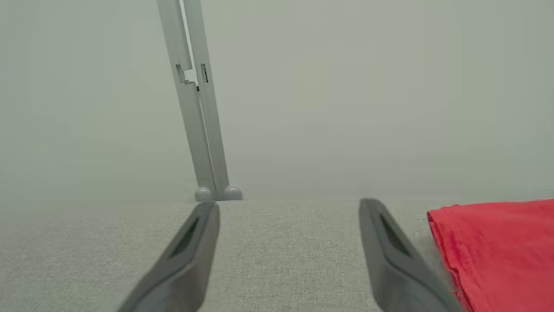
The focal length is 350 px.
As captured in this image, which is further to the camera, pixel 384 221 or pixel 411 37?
pixel 411 37

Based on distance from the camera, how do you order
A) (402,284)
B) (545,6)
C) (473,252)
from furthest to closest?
(545,6), (473,252), (402,284)

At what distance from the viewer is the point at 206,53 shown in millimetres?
672

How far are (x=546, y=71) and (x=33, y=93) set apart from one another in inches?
39.04

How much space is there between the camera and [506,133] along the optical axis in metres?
0.673

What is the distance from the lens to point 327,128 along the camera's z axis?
2.309 ft

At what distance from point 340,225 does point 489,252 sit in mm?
148

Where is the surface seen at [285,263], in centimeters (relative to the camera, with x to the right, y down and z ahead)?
(0.8, 9.9, 31.7)

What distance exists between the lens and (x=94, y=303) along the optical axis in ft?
0.949

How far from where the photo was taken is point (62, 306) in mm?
288

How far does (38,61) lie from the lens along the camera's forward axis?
27.81 inches

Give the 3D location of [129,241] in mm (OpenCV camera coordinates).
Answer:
(-161, 93, 377)

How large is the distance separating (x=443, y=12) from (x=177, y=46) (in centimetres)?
47.3

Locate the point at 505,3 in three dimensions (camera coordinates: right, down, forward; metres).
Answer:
(0.379, -0.252, 0.594)

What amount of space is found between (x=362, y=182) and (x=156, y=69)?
1.543 feet

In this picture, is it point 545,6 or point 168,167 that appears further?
point 168,167

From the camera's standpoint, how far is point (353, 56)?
2.129ft

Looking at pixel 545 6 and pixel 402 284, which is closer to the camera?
pixel 402 284

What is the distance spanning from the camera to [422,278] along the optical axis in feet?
0.246

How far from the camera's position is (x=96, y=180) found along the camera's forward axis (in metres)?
0.800

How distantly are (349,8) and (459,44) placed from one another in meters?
0.201

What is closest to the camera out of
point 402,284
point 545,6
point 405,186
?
point 402,284

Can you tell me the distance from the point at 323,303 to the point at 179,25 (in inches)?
22.40
